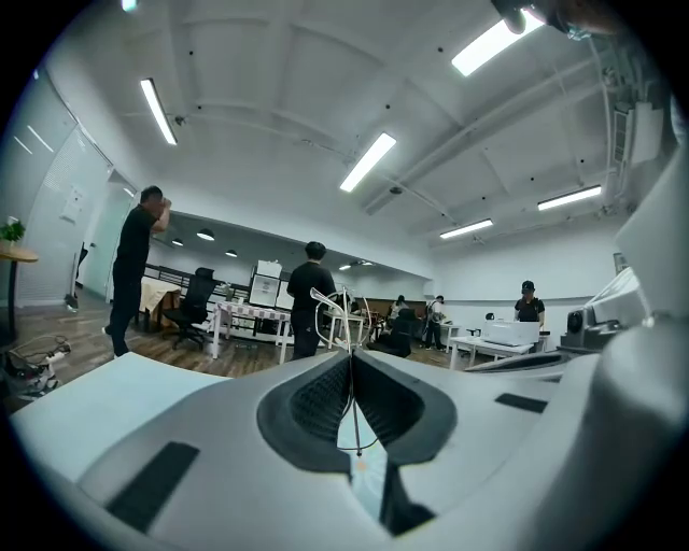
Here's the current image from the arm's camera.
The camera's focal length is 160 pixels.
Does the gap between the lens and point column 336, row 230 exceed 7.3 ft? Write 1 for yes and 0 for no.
1

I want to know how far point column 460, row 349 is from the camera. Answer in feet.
approx. 12.3 ft

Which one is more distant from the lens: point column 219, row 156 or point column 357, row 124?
point column 219, row 156

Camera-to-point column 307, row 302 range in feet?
approx. 5.1 ft

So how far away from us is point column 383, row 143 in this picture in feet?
approx. 5.0 ft

